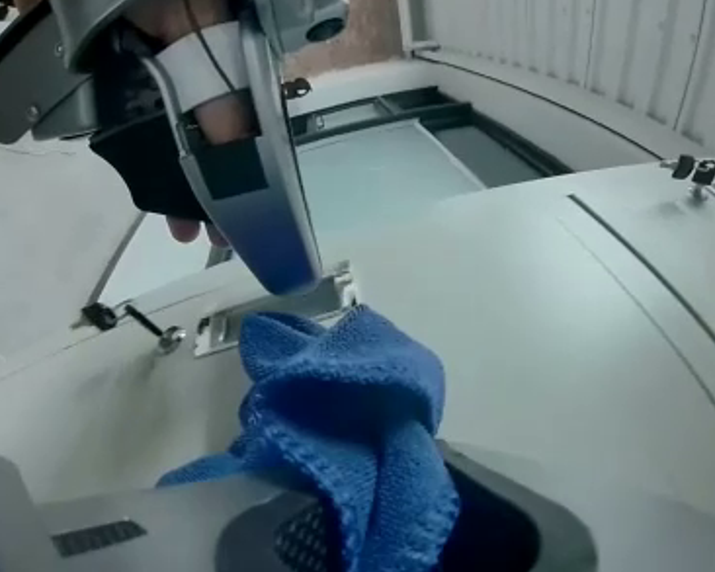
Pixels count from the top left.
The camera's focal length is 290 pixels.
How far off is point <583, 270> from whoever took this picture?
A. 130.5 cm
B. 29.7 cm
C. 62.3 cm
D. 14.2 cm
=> D
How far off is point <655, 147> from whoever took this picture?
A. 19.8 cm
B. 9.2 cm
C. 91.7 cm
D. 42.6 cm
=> C
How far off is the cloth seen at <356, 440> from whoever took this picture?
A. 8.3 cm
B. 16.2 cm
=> A
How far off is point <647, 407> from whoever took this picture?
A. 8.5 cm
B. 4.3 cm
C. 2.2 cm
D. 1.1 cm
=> A
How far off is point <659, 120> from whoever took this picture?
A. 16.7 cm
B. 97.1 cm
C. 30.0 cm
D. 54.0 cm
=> B
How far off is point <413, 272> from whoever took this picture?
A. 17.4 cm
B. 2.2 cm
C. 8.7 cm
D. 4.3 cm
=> A
